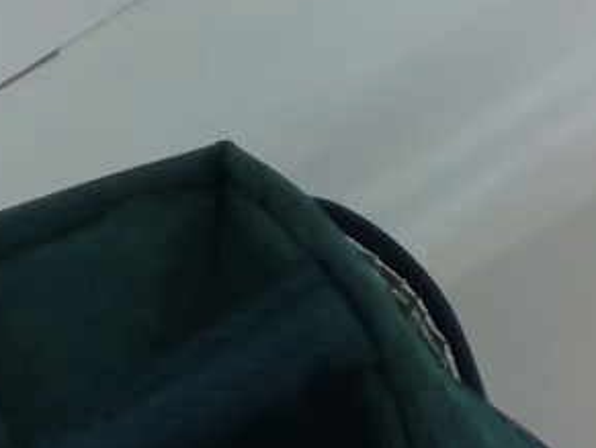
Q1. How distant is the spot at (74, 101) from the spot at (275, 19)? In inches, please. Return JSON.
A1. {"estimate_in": 5.1}

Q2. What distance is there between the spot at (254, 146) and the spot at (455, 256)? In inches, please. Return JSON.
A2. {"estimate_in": 27.6}

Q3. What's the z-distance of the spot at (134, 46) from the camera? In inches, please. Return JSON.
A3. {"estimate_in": 26.8}

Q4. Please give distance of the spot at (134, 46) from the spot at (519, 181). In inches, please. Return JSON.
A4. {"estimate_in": 30.3}

